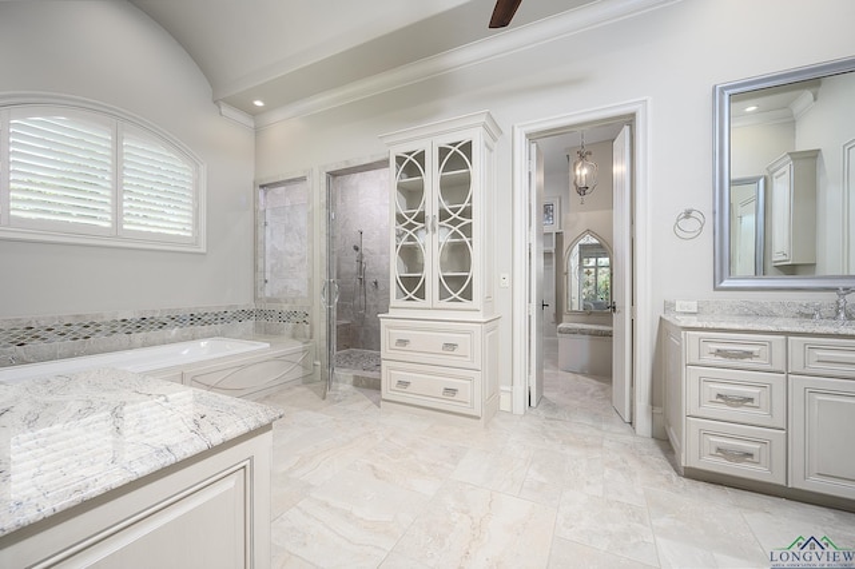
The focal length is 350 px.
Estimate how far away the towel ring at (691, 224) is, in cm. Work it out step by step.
Edges: (673, 223), (705, 223)
Real size ~ 21.5 cm
Apparent size = 705 - 673 = 32 px
Depth = focal length * real size / apparent size = 350 * 21.5 / 32 = 235.2 cm
